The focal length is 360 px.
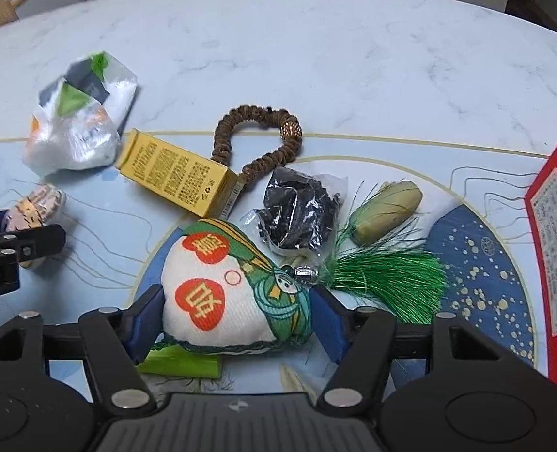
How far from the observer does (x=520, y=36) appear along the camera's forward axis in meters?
0.350

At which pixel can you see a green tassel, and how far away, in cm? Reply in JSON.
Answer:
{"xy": [386, 275], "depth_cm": 19.4}

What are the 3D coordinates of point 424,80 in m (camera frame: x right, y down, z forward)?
(0.136, -0.129, 0.293)

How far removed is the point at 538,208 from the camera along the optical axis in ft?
0.666

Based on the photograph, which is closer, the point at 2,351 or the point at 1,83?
the point at 2,351

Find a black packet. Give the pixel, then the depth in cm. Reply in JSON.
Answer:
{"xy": [299, 212], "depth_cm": 19.6}

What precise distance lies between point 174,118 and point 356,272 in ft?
0.613

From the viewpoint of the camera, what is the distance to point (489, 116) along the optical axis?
270 millimetres

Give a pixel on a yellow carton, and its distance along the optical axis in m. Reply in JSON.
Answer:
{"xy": [178, 178], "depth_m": 0.201}

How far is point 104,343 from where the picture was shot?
0.074 metres

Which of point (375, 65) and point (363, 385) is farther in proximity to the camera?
point (375, 65)

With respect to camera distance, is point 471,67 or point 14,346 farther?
point 471,67

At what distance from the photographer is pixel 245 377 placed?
0.175m

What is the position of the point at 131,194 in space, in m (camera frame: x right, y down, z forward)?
(-0.102, -0.022, 0.237)

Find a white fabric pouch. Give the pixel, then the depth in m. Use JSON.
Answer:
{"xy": [222, 290], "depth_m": 0.131}

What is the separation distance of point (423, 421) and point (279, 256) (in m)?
0.146

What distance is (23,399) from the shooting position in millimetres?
46

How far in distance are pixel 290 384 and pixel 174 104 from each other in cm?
23.3

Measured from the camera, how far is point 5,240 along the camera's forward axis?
143 millimetres

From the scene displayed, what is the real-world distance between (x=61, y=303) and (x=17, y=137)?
0.197 metres

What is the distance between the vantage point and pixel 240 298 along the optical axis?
5.13 inches
